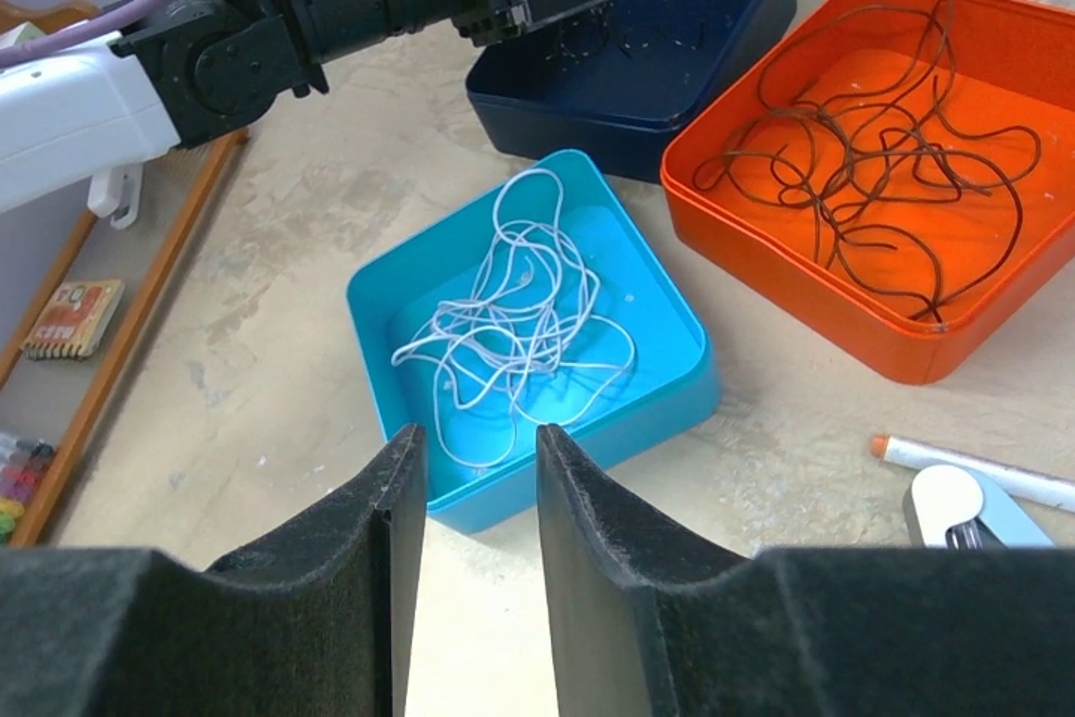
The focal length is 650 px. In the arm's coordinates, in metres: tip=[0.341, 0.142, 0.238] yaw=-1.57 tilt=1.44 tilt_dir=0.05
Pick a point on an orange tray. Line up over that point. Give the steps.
Orange tray: at (798, 286)
Going straight down, the gripper lands at: (663, 606)
Offset right in the image ≈ 0.098 m
Offset up in the image ≈ 0.146 m
Image right, in the arm's axes = (cos(yaw), sin(yaw)) = (cos(-1.57), sin(-1.57)) = (0.001, -1.000)
Image up, in the arm's axes = (-sin(yaw), cos(yaw)) = (1.000, 0.001)
Move = offset right × image right + offset up × image up = 0.098 × (0.001, -1.000) + 0.146 × (1.000, 0.001) = (0.146, -0.098) m
Target = tip + move = (0.341, 0.142) + (0.146, -0.098) = (0.487, 0.044) m
Length of the move = √(0.146² + (-0.098)²) = 0.176 m
Lined up before the move (within 0.02 m)? 0.176 ≥ 0.02, so no
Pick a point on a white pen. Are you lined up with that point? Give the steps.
White pen: at (1008, 475)
Going straight down, the gripper lands at: (663, 606)
Offset right in the image ≈ 0.160 m
Offset up in the image ≈ 0.040 m
Image right, in the arm's axes = (cos(yaw), sin(yaw)) = (cos(-1.57), sin(-1.57)) = (0.001, -1.000)
Image up, in the arm's axes = (-sin(yaw), cos(yaw)) = (1.000, 0.001)
Move = offset right × image right + offset up × image up = 0.160 × (0.001, -1.000) + 0.040 × (1.000, 0.001) = (0.040, -0.160) m
Target = tip + move = (0.341, 0.142) + (0.040, -0.160) = (0.381, -0.018) m
Length of the move = √(0.040² + (-0.160)²) = 0.165 m
Lined up (within 0.02 m)? 0.165 ≥ 0.02, so no
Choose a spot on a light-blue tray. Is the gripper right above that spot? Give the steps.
Light-blue tray: at (678, 405)
Going straight down, the gripper lands at: (663, 606)
Offset right in the image ≈ 0.027 m
Offset up in the image ≈ 0.091 m
Image right, in the arm's axes = (cos(yaw), sin(yaw)) = (cos(-1.57), sin(-1.57)) = (0.001, -1.000)
Image up, in the arm's axes = (-sin(yaw), cos(yaw)) = (1.000, 0.001)
Move = offset right × image right + offset up × image up = 0.027 × (0.001, -1.000) + 0.091 × (1.000, 0.001) = (0.091, -0.027) m
Target = tip + move = (0.341, 0.142) + (0.091, -0.027) = (0.432, 0.115) m
Length of the move = √(0.091² + (-0.027)²) = 0.095 m
Lined up (within 0.02 m)? 0.095 ≥ 0.02, so no
